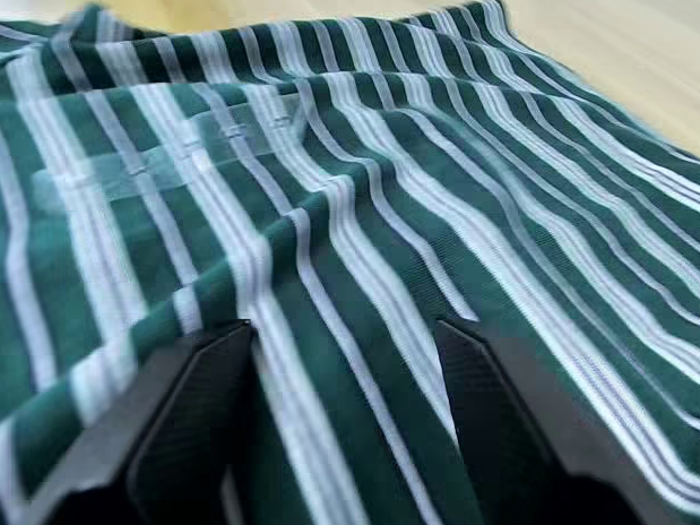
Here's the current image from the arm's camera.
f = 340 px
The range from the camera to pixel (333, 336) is 4 in.
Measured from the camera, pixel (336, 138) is 6 in away.
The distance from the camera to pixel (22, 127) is 5 in.
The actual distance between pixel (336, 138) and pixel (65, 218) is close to 4 in.
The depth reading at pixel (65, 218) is 4 in.
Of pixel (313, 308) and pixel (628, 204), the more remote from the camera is pixel (628, 204).
